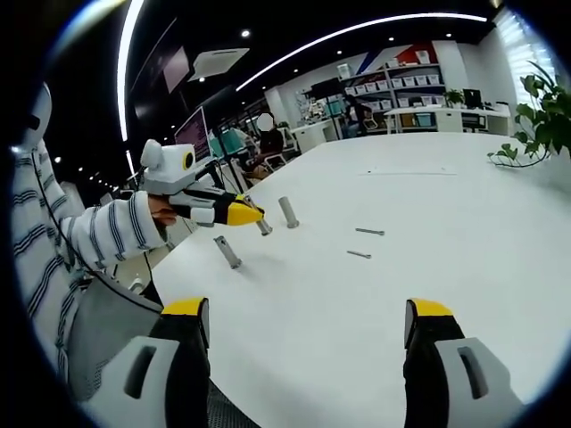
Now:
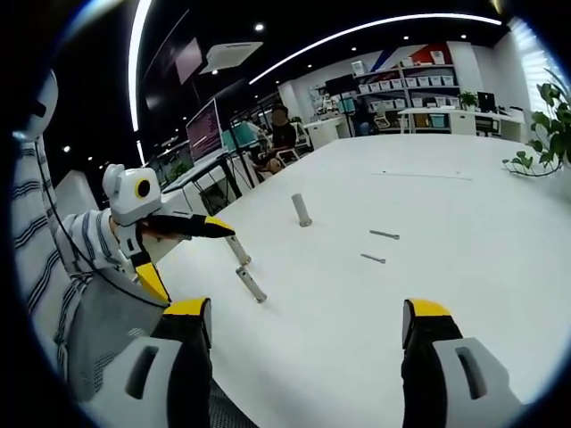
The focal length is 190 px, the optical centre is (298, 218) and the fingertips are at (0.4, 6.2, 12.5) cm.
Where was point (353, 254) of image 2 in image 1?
[340, 252]
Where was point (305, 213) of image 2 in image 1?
[292, 215]
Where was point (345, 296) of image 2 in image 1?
[333, 292]
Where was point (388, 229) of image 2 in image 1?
[374, 226]
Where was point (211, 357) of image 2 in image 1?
[209, 356]
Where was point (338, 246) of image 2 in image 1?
[325, 245]
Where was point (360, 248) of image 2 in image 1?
[347, 246]
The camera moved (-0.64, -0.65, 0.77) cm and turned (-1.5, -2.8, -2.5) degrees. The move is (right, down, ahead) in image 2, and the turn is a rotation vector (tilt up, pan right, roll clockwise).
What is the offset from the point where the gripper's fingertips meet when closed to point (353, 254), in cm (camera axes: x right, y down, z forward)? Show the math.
In image 1: (340, 252)
Lens distortion: small
With the camera's turn undone = (340, 252) rotated by (1.5, 2.8, 2.5) degrees = (348, 249)
Parallax in x = 348 - 353 = -5 px, too small to triangulate
Depth by eye ≈ 27.3 cm
Right of the camera ≈ 8.3 cm
Down from the camera ≈ 5.5 cm
Offset = (right, down, depth) - fingertips = (8.3, 5.5, 27.3) - (0.4, 6.2, 12.5) = (7.9, -0.7, 14.8) cm
If I closed now, would that point be between the fingertips? no
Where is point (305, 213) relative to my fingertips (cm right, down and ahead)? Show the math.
In image 1: (292, 215)
Lens distortion: small
With the camera's turn undone = (292, 215) rotated by (1.5, 2.8, 2.5) degrees = (302, 210)
Parallax in x = 302 - 305 = -3 px, too small to triangulate
Depth by eye ≈ 37.4 cm
Right of the camera = (x - centre x) * depth / focal length = (305 - 298) * 37.4 / 190 = 1.4 cm
Down from the camera = (y - centre y) * depth / focal length = (213 - 218) * 37.4 / 190 = -1.0 cm
Offset = (right, down, depth) - fingertips = (1.4, -1.0, 37.4) - (0.4, 6.2, 12.5) = (1.0, -7.2, 24.9) cm
If I closed now, would that point be between the fingertips? no
